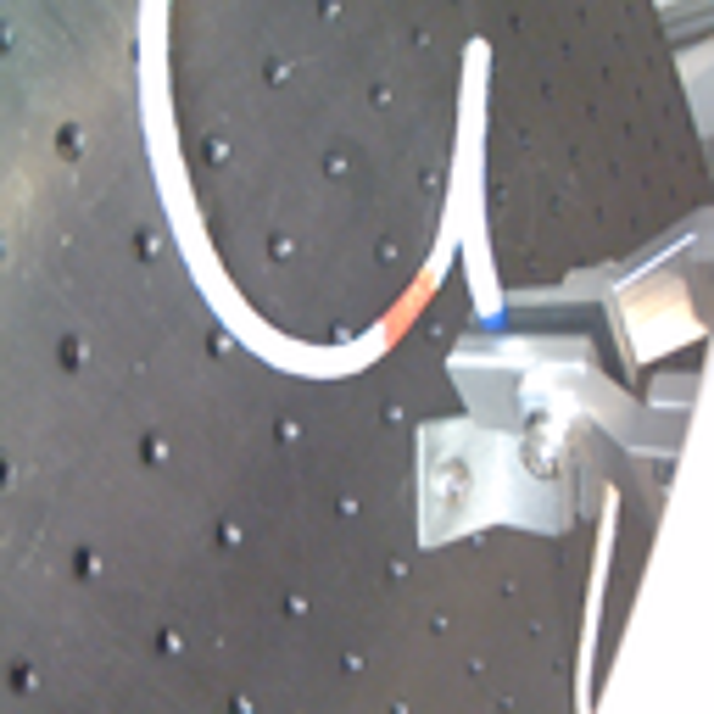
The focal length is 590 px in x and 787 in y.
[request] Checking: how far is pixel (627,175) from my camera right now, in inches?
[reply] It's 10.1 inches away.
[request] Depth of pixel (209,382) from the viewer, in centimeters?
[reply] Its depth is about 13.6 centimeters.
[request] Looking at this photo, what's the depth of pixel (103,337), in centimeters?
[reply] About 12.1 centimeters.
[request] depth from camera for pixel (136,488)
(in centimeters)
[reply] About 12.5 centimeters from the camera.
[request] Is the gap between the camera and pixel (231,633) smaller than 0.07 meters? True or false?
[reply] False.
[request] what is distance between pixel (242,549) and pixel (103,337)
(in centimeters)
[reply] They're about 5.2 centimeters apart.
